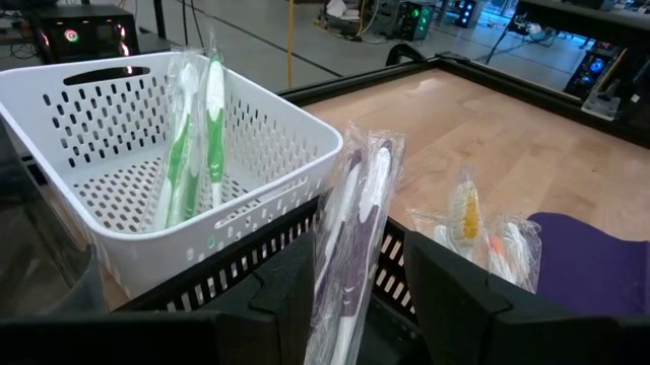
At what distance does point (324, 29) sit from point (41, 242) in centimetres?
467.6

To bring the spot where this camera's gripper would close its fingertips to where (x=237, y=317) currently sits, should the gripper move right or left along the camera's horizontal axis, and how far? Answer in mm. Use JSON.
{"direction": "left", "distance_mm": 21}

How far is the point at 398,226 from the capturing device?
205 millimetres

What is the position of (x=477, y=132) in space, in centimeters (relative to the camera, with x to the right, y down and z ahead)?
(21.6, -7.7, 47.0)

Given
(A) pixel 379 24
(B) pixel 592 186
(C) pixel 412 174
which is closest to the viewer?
(C) pixel 412 174

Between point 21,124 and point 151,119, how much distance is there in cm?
8.9

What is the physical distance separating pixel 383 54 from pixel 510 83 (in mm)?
3543

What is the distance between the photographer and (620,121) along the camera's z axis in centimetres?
55.3

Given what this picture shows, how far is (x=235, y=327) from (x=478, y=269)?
59 mm

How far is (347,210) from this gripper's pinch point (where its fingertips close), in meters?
0.073

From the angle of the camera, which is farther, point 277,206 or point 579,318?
point 277,206

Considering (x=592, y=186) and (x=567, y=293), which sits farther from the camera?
(x=592, y=186)

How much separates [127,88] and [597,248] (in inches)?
17.21

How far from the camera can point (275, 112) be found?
0.248 m

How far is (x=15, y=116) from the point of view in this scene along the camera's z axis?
0.218 meters

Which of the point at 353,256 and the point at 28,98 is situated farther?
the point at 28,98

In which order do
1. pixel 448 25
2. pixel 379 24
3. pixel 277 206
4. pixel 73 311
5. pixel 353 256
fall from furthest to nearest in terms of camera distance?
pixel 448 25, pixel 379 24, pixel 277 206, pixel 353 256, pixel 73 311

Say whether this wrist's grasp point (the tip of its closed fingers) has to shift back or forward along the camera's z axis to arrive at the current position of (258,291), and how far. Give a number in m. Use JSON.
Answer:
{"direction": "back", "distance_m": 0.043}

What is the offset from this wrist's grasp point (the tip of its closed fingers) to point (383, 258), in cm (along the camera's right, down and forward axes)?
(2.6, 2.8, 10.5)

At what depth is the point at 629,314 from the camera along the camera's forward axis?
244 mm

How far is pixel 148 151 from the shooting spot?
299 mm

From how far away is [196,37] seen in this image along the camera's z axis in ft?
10.163

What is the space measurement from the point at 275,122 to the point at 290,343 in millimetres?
202

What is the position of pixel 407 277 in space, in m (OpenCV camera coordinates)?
(0.025, 0.028, 0.101)

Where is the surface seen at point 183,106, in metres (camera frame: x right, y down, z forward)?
(-0.105, -0.058, 0.239)

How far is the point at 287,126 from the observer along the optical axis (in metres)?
0.244

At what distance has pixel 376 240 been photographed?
0.168 m
